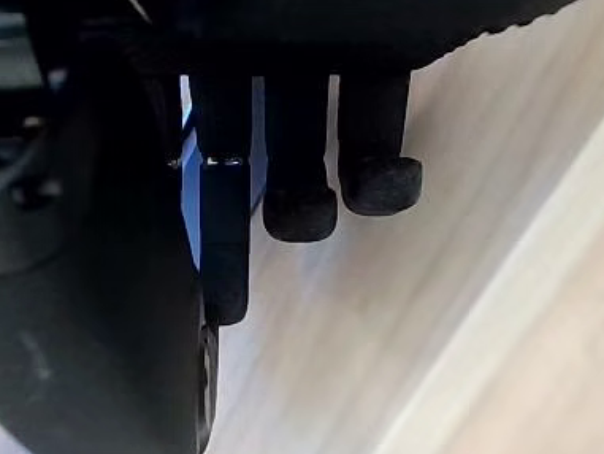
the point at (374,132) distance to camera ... 12.2cm.
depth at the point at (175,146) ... 12.2cm.
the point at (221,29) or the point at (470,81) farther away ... The point at (470,81).
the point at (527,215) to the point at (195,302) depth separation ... 6.6cm.
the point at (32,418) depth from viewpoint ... 6.2cm.
